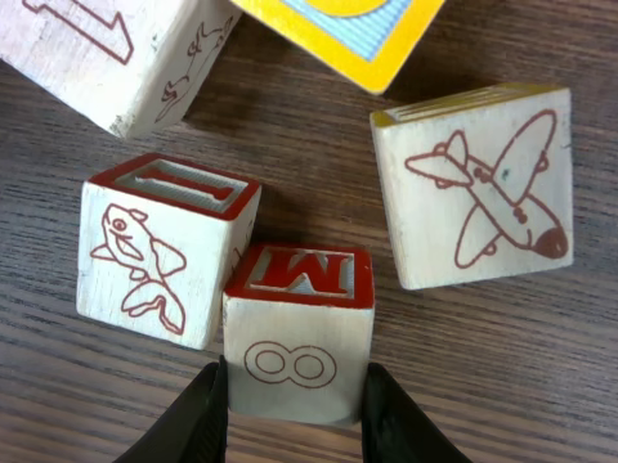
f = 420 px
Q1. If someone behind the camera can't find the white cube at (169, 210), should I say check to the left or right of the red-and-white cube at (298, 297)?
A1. left

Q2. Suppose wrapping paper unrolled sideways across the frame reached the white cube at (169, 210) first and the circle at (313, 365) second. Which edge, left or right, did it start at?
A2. left

